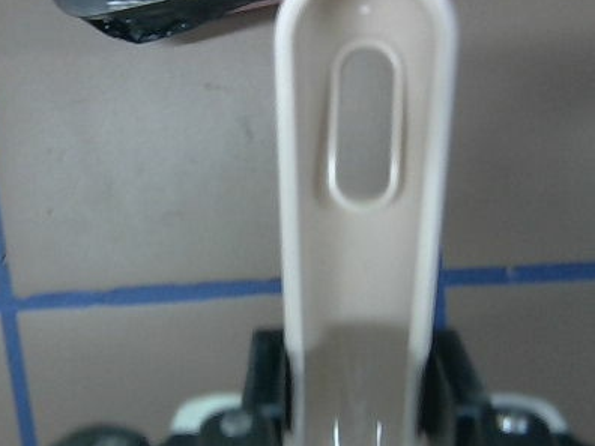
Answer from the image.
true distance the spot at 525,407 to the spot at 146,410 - 0.313 metres
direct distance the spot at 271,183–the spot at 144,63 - 0.092 metres
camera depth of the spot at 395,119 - 0.150 metres
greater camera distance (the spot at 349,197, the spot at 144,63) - the spot at 144,63
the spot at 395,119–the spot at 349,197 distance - 0.020 metres
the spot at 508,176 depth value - 0.351 metres
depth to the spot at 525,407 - 0.113 metres
